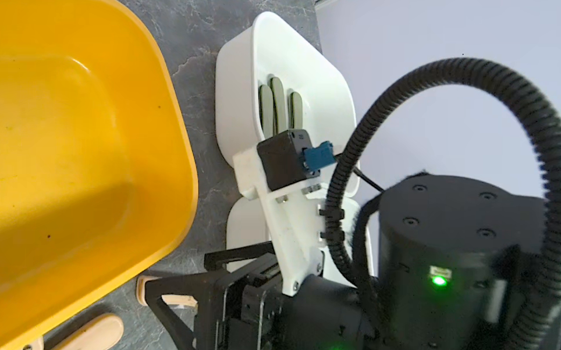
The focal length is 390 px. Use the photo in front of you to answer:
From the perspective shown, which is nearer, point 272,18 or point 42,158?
point 42,158

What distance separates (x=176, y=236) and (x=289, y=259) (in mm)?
82

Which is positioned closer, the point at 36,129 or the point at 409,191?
the point at 409,191

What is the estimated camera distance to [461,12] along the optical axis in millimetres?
670

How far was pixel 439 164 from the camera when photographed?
68.8 centimetres

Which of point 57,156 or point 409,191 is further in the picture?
point 57,156

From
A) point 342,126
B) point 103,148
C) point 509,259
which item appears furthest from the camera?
point 342,126

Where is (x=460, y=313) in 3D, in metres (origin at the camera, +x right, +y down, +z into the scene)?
(0.065, 0.049, 0.161)

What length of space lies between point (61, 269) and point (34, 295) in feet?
0.100

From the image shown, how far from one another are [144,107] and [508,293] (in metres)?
0.237

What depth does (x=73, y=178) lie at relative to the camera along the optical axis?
0.264m

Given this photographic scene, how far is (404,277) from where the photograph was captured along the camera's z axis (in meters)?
0.164

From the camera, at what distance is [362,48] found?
2.430ft

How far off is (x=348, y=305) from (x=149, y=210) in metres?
0.161

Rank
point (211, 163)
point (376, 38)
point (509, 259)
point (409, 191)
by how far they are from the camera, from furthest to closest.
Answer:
point (376, 38) → point (211, 163) → point (409, 191) → point (509, 259)

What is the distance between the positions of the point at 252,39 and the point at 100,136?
0.180 metres

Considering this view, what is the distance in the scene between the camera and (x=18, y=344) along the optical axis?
0.542ft

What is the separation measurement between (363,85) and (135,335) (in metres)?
0.582

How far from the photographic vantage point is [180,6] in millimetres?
402

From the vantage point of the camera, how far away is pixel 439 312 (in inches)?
6.41

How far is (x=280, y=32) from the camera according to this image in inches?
17.73

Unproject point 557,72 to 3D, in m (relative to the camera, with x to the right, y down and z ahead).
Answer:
(0.367, -0.129, 0.618)

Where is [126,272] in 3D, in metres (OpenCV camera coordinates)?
(-0.092, 0.055, 0.221)
